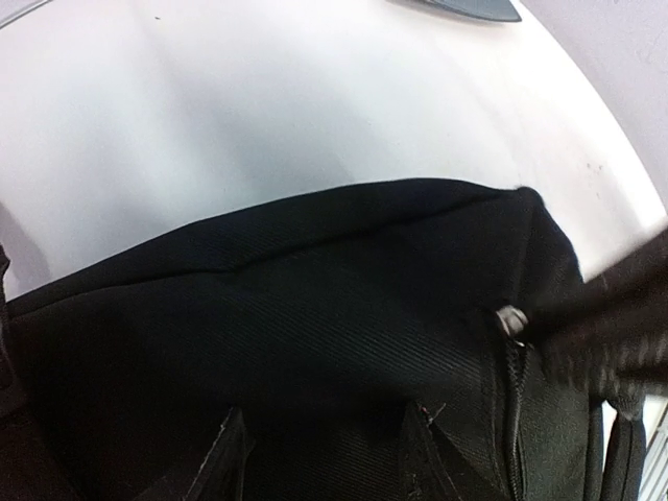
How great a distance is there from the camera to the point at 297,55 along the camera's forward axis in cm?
22.8

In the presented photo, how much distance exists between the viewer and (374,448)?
0.349 ft

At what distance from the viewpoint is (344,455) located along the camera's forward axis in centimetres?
10.4

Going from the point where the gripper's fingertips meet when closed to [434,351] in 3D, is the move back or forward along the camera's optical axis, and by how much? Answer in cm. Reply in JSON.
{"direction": "forward", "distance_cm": 2.8}

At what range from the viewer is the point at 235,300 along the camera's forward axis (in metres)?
0.118

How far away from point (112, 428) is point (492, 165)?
272 millimetres

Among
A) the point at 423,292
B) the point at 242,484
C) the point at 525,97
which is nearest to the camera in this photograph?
the point at 242,484

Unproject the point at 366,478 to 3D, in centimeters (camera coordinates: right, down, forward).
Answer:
(0.8, 7.3, 10.2)

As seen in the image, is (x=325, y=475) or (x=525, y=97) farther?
(x=525, y=97)

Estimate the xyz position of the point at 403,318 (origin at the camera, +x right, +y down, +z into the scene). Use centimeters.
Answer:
(2.2, 2.1, 12.4)

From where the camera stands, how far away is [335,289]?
124 mm

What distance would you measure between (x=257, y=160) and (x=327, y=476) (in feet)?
0.548

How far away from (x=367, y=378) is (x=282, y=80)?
200 mm

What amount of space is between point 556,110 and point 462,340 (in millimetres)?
295

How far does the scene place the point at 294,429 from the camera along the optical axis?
0.106m

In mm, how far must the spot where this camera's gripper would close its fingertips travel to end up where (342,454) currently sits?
15

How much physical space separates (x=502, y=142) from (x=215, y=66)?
0.224 m

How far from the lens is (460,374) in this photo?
121 mm

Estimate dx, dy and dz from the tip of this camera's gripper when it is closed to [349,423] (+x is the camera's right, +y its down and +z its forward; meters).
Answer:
(0.001, 0.001, 0.016)

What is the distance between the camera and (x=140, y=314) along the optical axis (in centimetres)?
11.3

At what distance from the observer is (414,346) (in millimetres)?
120

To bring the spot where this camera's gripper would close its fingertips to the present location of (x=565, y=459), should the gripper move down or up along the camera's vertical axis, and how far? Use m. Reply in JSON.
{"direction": "down", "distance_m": 0.049}

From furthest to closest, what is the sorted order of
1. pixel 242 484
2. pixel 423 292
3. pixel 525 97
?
1. pixel 525 97
2. pixel 423 292
3. pixel 242 484

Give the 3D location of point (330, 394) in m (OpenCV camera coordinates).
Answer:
(-0.004, 0.045, 0.112)

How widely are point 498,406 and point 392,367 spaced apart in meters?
0.051
